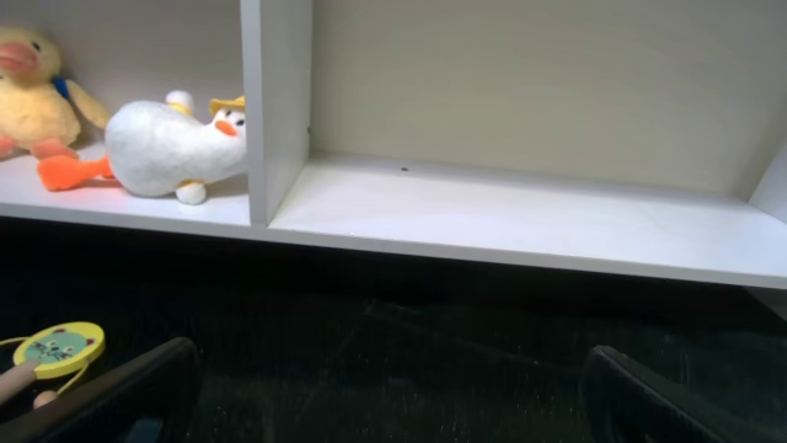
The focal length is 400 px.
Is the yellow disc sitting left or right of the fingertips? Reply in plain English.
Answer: From what I can see, left.
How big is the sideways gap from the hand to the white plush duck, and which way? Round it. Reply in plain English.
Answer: It comes to 17 centimetres left.
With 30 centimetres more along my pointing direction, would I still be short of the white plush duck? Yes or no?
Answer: No.
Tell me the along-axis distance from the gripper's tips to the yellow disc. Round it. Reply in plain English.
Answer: Roughly 13 centimetres.
